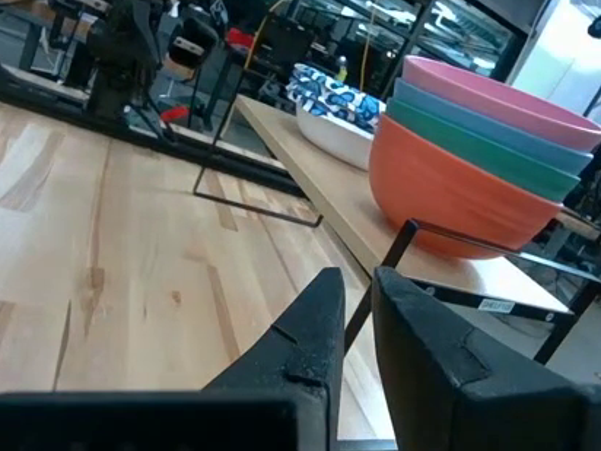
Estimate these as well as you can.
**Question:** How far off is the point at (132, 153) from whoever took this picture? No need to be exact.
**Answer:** ~23 inches.

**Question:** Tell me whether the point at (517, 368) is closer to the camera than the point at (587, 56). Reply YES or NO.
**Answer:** YES.

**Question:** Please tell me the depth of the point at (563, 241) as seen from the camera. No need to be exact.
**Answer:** ~132 inches.

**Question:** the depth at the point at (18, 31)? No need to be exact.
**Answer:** ~100 inches.

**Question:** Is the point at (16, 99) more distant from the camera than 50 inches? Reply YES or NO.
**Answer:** NO.

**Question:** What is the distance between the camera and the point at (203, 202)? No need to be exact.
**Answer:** ~22 inches.

